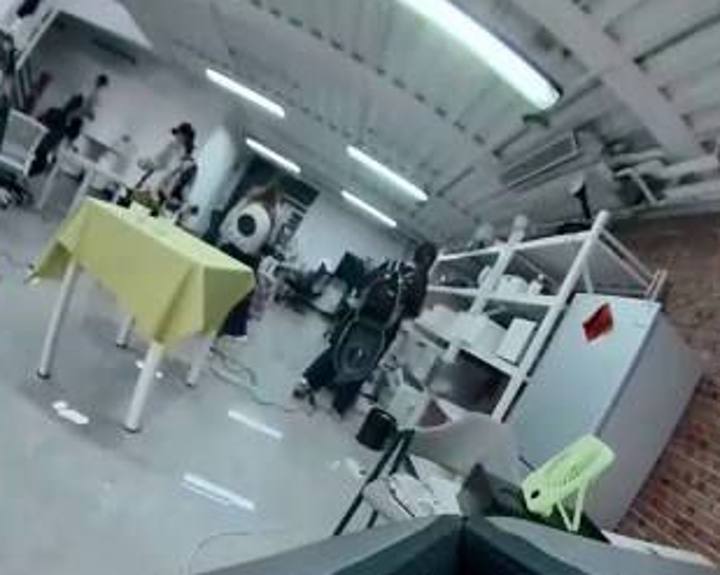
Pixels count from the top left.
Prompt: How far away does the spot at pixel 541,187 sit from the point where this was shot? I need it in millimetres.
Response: Close to 2896 mm.

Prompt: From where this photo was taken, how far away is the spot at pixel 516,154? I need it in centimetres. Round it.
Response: Maybe 325 cm.

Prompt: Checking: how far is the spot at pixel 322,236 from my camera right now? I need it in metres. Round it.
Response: Depth: 5.29 m.

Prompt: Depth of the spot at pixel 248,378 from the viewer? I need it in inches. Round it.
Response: The camera is 107 in from the spot at pixel 248,378.

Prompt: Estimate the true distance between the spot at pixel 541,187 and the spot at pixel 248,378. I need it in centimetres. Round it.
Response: Roughly 297 cm.

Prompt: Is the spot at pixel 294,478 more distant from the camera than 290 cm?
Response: no

